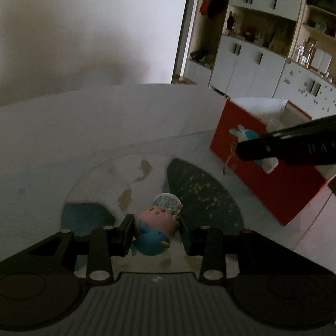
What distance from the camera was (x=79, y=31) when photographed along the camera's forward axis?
79.5 cm

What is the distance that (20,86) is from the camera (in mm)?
801

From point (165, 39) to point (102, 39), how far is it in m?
0.43

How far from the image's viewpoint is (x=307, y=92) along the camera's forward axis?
1436mm

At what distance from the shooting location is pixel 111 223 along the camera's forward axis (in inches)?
8.70

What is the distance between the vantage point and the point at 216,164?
1.110 feet

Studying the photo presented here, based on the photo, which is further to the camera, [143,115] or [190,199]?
[143,115]

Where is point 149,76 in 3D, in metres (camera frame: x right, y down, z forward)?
(-0.123, -0.636, 1.250)

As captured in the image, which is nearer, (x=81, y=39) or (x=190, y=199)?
(x=190, y=199)

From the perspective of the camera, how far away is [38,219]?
19.9 cm

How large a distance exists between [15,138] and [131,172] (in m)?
0.26

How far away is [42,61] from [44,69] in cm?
5.6

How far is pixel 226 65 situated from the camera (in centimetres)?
219.6

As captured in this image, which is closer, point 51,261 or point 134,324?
point 134,324

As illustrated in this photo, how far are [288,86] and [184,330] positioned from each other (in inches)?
86.18

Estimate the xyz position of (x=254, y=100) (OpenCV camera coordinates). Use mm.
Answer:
(178, -137, 351)

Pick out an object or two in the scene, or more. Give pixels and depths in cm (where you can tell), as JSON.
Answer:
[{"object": "patterned mat", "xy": [200, 191], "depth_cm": 28.3}, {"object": "white table", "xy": [81, 134], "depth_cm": 33.4}, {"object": "red box", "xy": [262, 171]}, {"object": "pink figurine", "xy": [156, 220], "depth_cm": 13.3}]

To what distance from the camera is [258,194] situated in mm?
295
